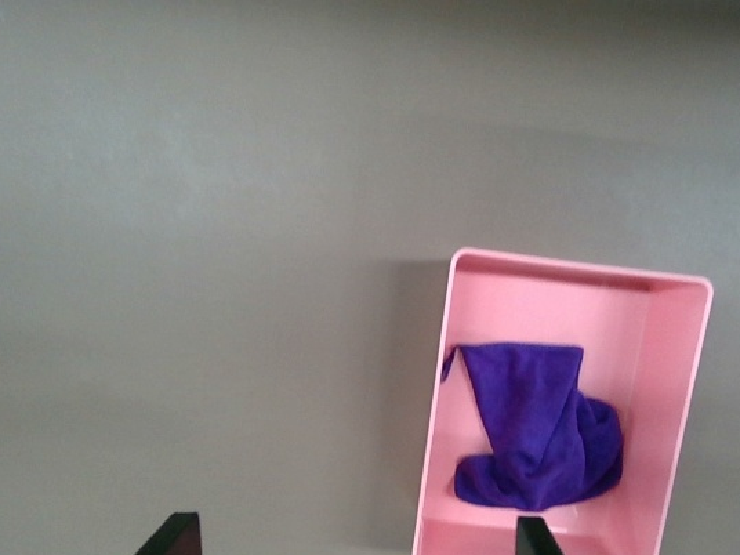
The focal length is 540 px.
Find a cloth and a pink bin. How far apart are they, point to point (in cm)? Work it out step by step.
Cloth: at (557, 438), depth ~ 57.0 cm
Pink bin: at (637, 320), depth ~ 58.7 cm
Gap across the image ~ 15.7 cm
Depth gap = 58.7 - 57.0 = 1.7 cm
Straight-line distance = sqrt(gap across the image**2 + depth gap**2) = sqrt(15.7**2 + 1.7**2) = 15.8 cm
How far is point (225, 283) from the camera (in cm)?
57.8
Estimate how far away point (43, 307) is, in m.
0.583
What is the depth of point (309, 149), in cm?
55.9
